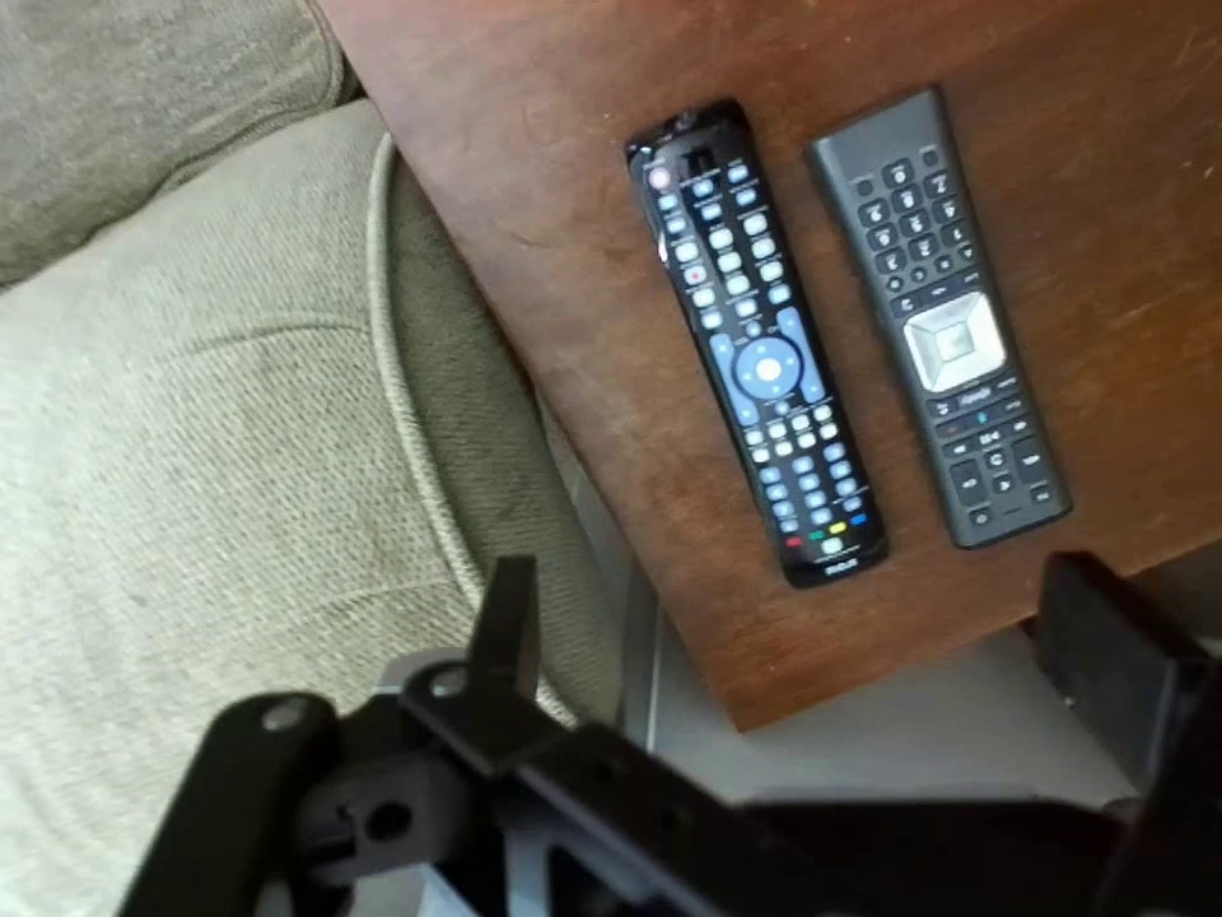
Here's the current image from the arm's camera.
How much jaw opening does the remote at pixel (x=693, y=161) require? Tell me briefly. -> roughly 4.7 centimetres
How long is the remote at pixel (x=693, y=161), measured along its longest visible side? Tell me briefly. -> Approximately 20.8 centimetres.
